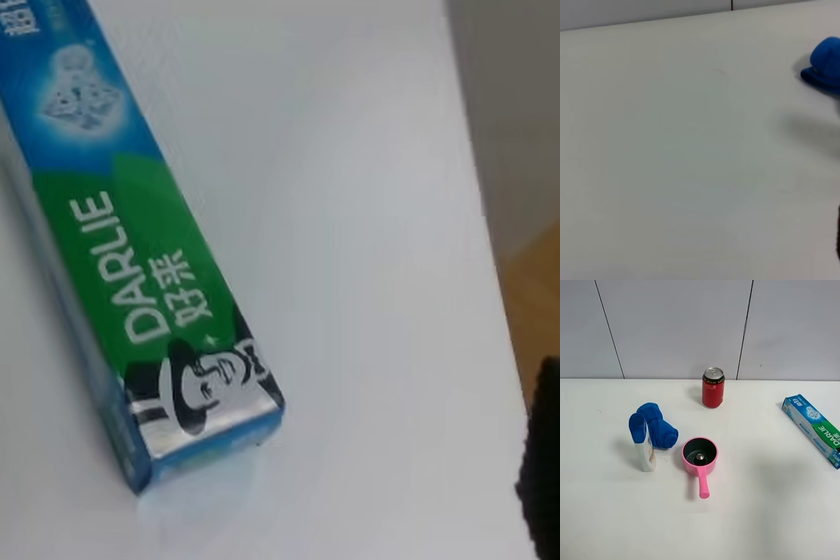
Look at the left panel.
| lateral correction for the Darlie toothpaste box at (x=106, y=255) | left |
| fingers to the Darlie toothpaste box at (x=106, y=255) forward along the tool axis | 8.8 inches |
